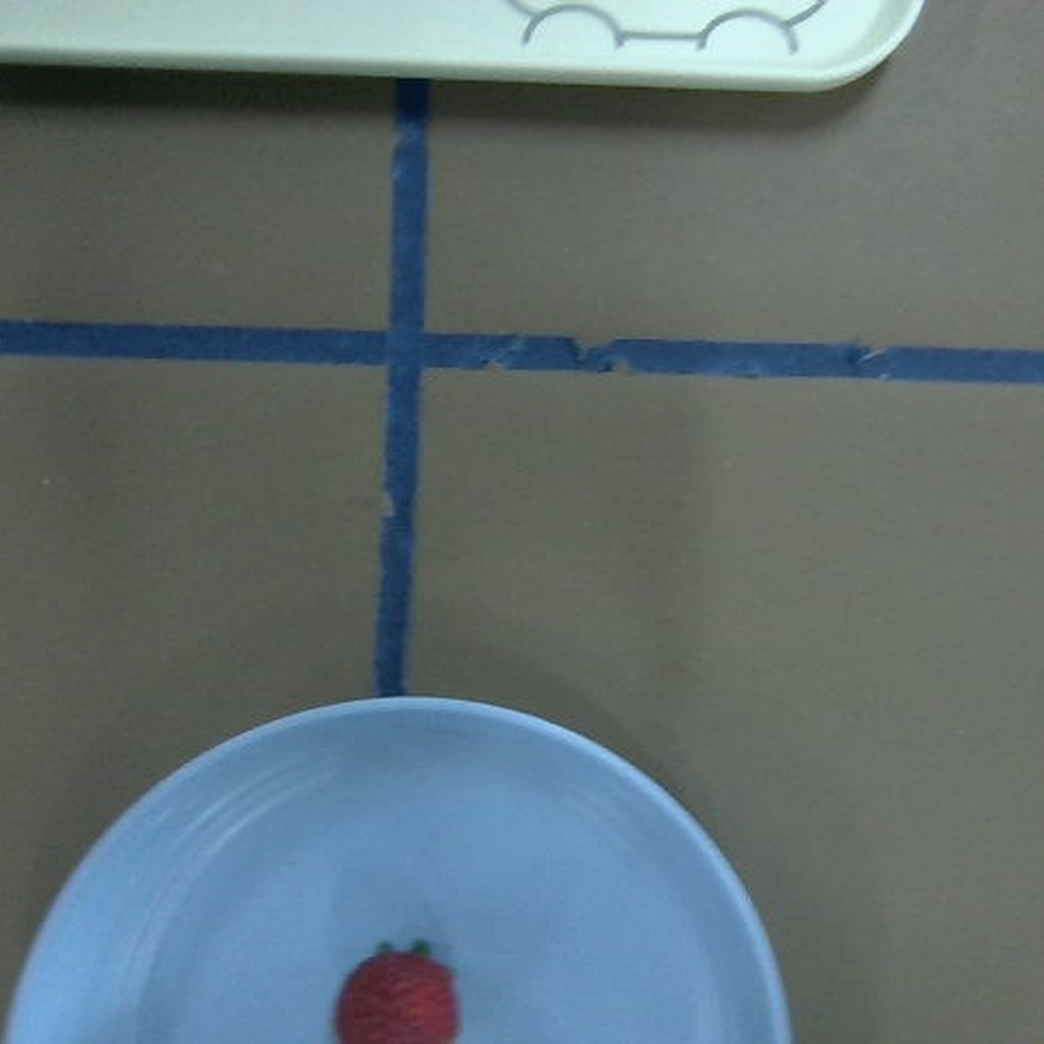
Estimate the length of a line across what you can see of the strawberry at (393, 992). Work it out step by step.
Physical size ≈ 3.3 cm
Edges: (342, 992), (453, 992)
Size in the image = 453 - 342 = 111 px
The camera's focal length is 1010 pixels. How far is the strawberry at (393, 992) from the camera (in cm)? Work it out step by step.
Depth = focal length * physical size / size in the image = 1010 * 3.3 / 111 = 30.0 cm
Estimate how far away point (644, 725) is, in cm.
31.7
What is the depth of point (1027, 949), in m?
0.319
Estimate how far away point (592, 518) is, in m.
0.317
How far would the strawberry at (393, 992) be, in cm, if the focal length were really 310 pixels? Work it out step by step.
Depth = focal length * physical size / size in the image = 310 * 3.3 / 111 = 9.2 cm
